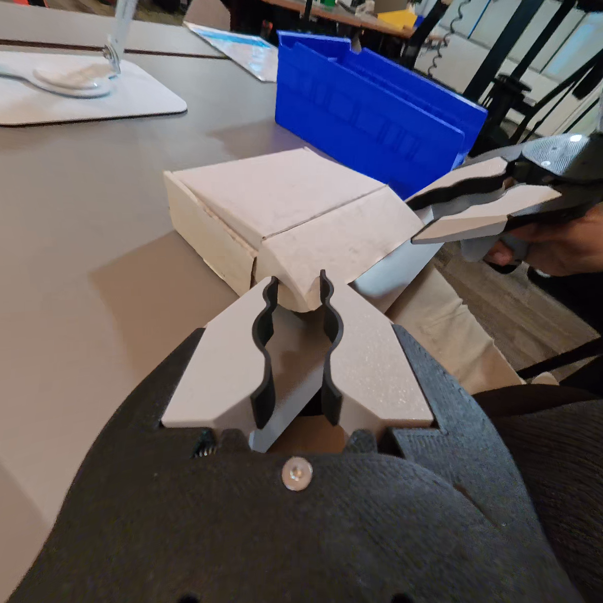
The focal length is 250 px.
> Distance from camera to the point at (437, 302): does it exceed 150 mm? Yes or no?
Yes
> Distance from camera to the point at (164, 236): does it exceed 98 mm? Yes or no?
Yes
> Distance from camera to the point at (72, 173): does it exceed 540 mm? Yes or no?
No
> Distance from camera to the point at (12, 43): does it exceed 700 mm? Yes or no?
No
> Distance from camera to the point at (255, 57): does it exceed 1300 mm? Yes or no?
No
> Distance from camera to the point at (18, 550): does it exceed 200 mm? Yes or no?
No
> What distance separates the point at (18, 550) from the point at (12, 43) (mm)? Digits only.
573
> How far from the camera would you say the point at (12, 353) is (mm)? Digits only.
141
